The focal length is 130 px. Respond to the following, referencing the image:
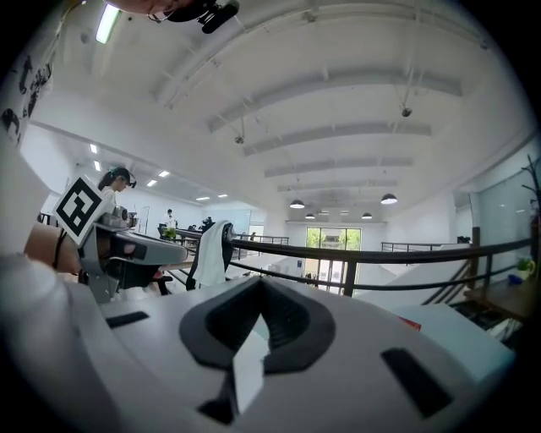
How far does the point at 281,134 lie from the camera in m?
3.221

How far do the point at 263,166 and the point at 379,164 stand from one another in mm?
4187

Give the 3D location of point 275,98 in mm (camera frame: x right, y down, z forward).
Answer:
(193, -2200, 1913)

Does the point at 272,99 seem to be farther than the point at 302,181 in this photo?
No

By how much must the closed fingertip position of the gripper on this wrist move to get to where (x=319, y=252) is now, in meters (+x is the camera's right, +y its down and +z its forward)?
(0.365, 0.195, 0.685)

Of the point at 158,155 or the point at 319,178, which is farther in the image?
the point at 319,178

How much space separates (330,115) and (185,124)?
10.991ft

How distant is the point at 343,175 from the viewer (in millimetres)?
4407

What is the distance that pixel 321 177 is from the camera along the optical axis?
4.821 meters

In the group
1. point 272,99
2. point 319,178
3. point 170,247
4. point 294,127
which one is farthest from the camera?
point 319,178

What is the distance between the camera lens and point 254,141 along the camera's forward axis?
3520 mm

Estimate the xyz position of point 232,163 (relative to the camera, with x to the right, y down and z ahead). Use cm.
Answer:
(-101.5, -158.9, 372.4)

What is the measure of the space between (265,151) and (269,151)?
5.48 inches

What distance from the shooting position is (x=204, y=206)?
5602 millimetres

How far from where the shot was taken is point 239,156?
3.946 metres

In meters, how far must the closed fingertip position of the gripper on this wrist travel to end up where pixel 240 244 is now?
0.998

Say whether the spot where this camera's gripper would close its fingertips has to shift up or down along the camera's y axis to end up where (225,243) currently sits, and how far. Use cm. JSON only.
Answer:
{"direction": "down", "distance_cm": 14.3}

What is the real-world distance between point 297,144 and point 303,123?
68.4 cm

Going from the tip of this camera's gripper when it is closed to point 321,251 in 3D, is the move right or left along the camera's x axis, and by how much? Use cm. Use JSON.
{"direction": "right", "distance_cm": 38.2}

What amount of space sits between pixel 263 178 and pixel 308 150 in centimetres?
221.3

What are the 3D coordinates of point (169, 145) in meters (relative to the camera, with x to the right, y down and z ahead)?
(-1.998, -1.451, 2.114)

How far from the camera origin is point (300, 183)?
18.317 ft

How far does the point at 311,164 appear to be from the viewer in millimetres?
4372

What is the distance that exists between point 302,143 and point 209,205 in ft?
15.323

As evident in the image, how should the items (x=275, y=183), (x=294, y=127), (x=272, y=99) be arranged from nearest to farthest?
(x=272, y=99) → (x=294, y=127) → (x=275, y=183)

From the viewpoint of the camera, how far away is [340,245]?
5536 mm

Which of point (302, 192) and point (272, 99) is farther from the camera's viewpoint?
point (302, 192)
